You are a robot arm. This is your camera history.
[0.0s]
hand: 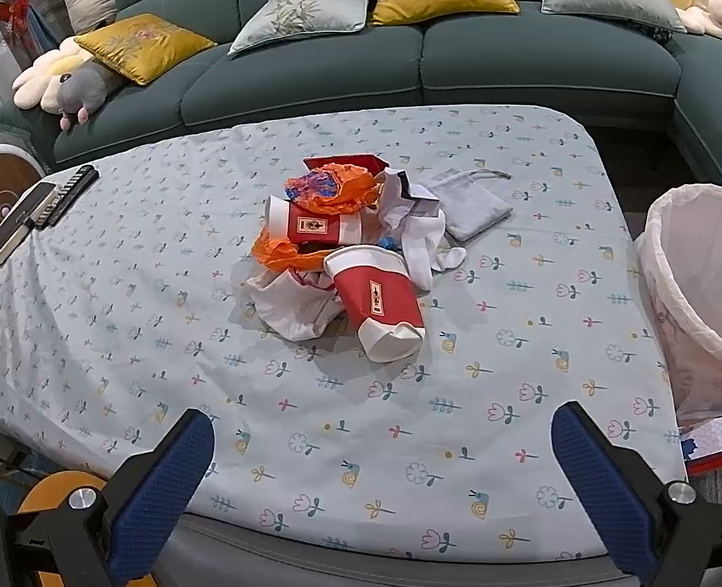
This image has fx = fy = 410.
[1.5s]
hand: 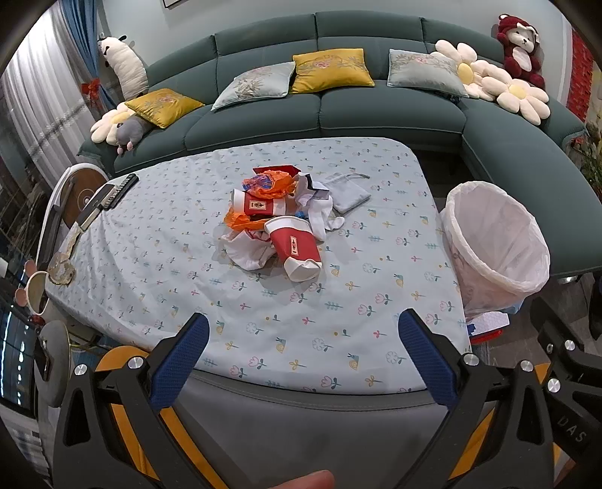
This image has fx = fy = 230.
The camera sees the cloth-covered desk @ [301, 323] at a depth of 302 mm.
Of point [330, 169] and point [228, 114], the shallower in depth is point [330, 169].
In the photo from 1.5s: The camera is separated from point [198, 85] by 1254 mm.
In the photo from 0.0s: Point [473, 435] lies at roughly 290 mm from the camera.
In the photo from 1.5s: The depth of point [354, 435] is 196 mm.
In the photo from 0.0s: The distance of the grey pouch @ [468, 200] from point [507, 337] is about 172 mm.
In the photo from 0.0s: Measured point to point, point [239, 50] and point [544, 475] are 1299 mm apart.
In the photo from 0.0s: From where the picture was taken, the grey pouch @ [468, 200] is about 434 mm away.
